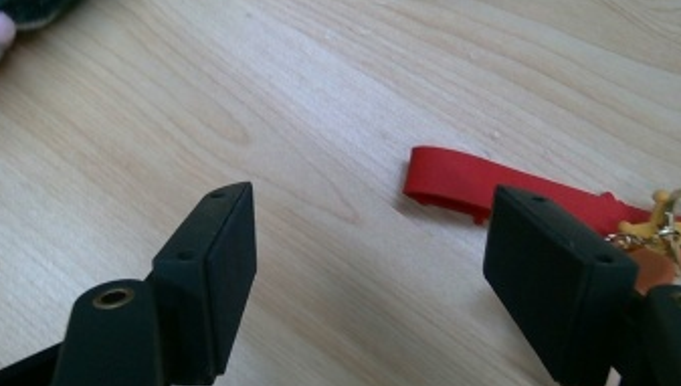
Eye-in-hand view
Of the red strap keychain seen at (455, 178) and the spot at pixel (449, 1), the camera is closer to the red strap keychain seen at (455, 178).
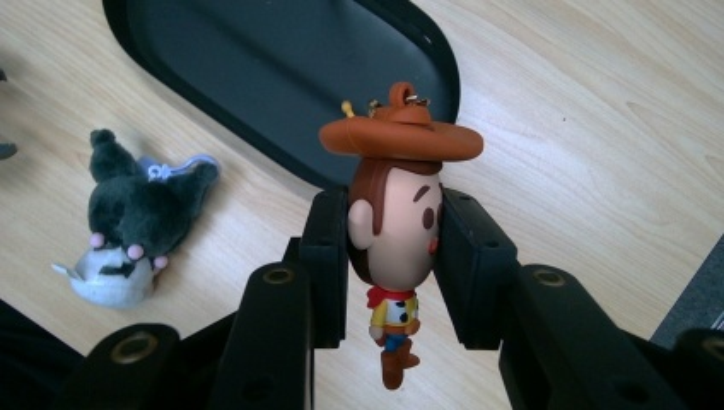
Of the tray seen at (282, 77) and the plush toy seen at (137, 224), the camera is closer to the plush toy.
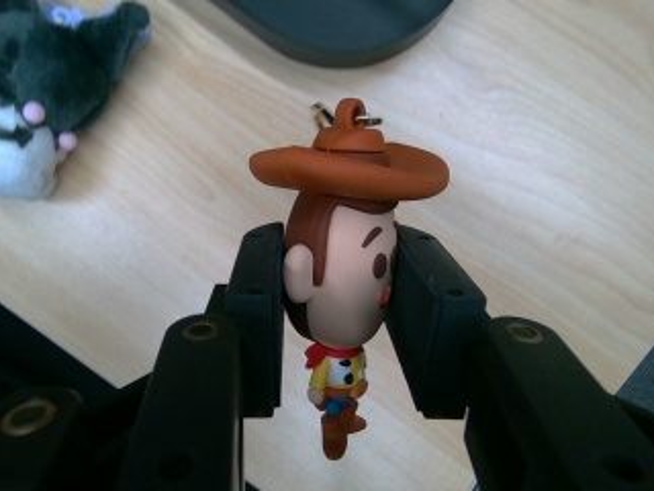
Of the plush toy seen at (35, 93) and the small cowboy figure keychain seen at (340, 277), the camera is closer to the small cowboy figure keychain.
